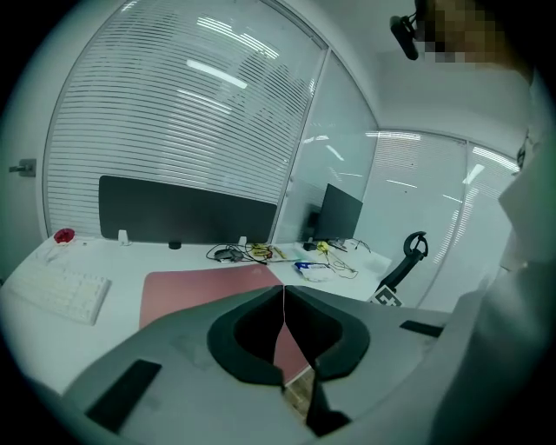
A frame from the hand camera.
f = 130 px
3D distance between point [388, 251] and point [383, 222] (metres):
0.336
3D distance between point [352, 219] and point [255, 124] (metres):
1.003
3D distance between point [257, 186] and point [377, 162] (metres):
1.619
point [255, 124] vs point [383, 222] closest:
point [255, 124]
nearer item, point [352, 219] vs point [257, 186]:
point [257, 186]
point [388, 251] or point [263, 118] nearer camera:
point [263, 118]
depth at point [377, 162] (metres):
1.342
